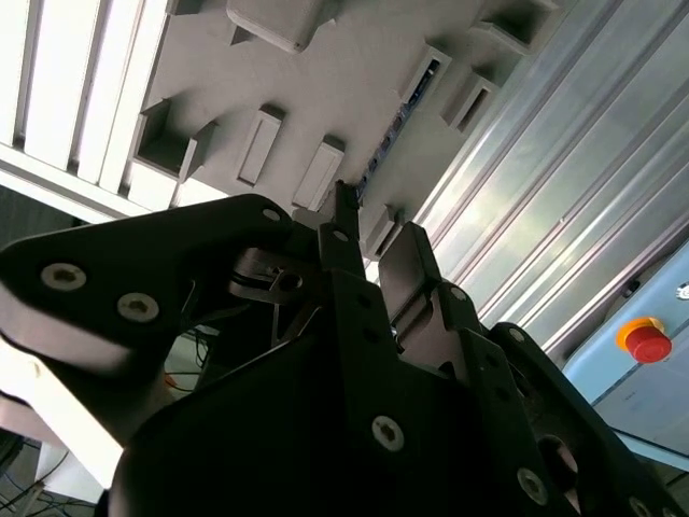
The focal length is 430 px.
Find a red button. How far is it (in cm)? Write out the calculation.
Position in the image: (649, 345)
Endpoints: (634, 358), (661, 331)
Apparent span = sqrt((661 - 634)**2 + (358 - 331)**2) = 38 px
Physical span ~ 2.8 cm
Distance from the camera = focal length * physical span / apparent span = 430 * 2.8 / 38 = 31.7 cm
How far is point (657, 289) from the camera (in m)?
0.326
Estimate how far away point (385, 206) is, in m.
0.326
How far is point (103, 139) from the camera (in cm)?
31.3
